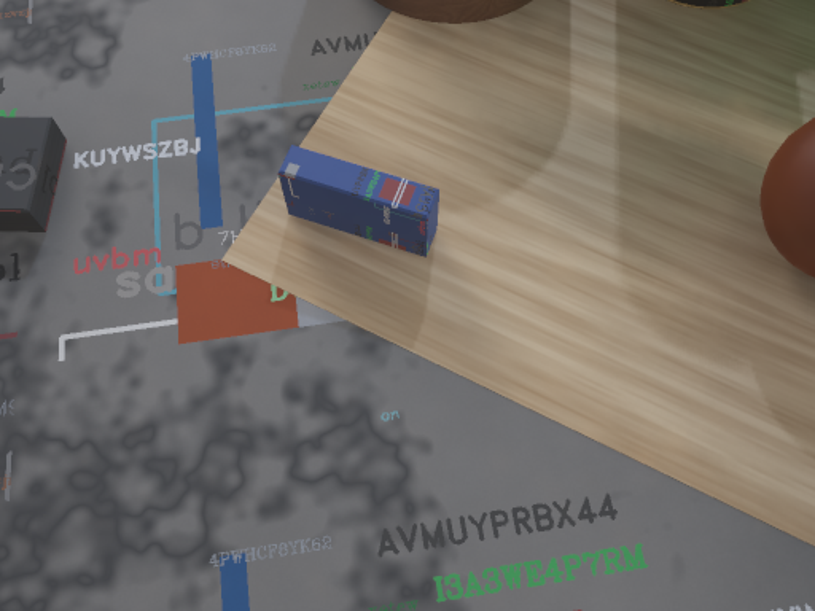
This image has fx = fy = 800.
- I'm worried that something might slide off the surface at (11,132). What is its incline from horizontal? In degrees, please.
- 0 degrees.
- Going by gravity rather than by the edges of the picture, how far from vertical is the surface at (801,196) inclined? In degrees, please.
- 25 degrees.
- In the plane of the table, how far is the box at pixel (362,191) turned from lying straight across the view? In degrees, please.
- 20 degrees.
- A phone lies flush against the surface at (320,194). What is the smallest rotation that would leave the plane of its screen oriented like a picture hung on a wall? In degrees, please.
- 1 degree.
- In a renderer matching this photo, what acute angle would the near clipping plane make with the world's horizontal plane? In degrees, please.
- 24 degrees.
